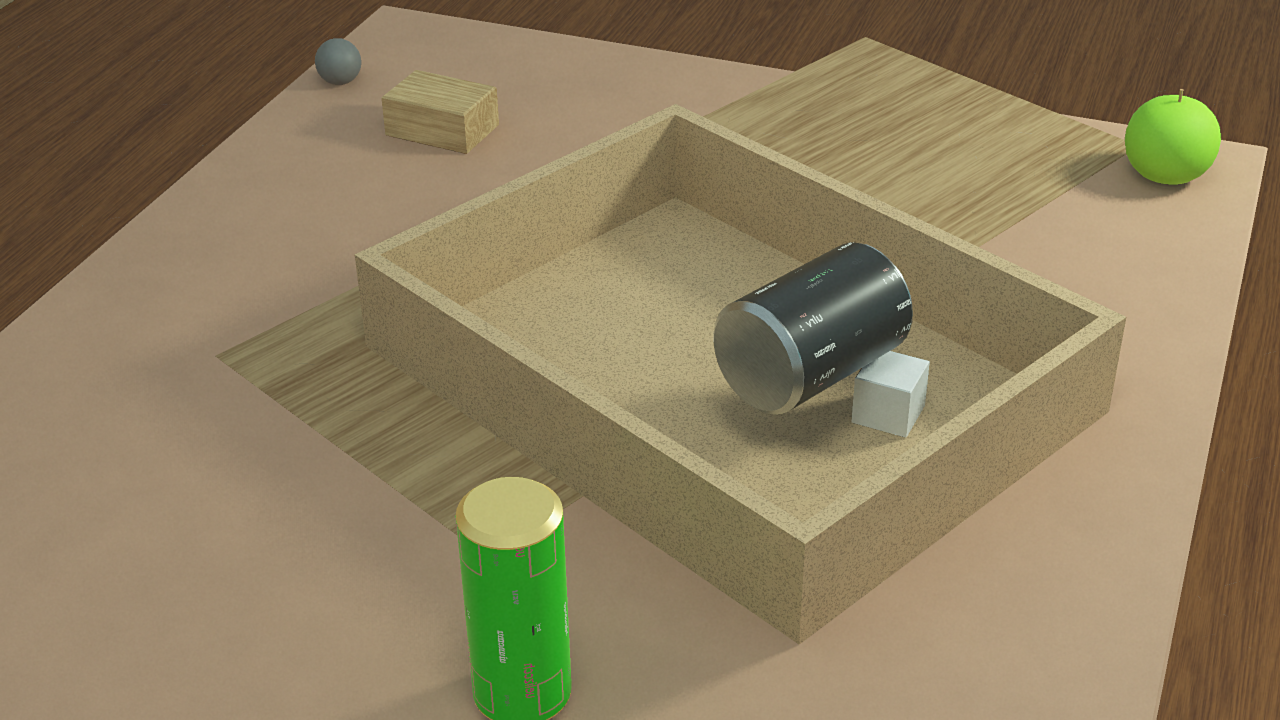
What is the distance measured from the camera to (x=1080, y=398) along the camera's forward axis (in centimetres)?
110.0

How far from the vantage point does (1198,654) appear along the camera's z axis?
6.411 ft

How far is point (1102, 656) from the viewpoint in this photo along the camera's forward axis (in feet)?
3.17

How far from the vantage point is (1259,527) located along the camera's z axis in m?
2.12

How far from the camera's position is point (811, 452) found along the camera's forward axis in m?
1.11

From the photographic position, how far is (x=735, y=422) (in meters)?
1.13

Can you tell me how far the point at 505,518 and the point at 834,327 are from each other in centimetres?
27.9

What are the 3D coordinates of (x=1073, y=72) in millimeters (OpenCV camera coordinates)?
(765, -507, 3097)

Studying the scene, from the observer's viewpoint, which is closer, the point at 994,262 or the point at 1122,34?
the point at 994,262

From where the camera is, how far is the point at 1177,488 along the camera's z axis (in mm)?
1079

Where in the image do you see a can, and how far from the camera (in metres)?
(812, 327), 1.040 metres

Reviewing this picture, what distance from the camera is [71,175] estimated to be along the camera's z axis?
2844 mm

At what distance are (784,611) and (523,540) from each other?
189mm

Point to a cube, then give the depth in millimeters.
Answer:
(890,393), 1102 millimeters

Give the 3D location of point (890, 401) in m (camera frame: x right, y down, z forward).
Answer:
(0.158, 0.026, 1.106)

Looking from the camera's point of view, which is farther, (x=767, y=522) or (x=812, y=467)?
(x=812, y=467)

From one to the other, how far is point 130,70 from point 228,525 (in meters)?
2.27

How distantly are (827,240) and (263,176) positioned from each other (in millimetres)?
462
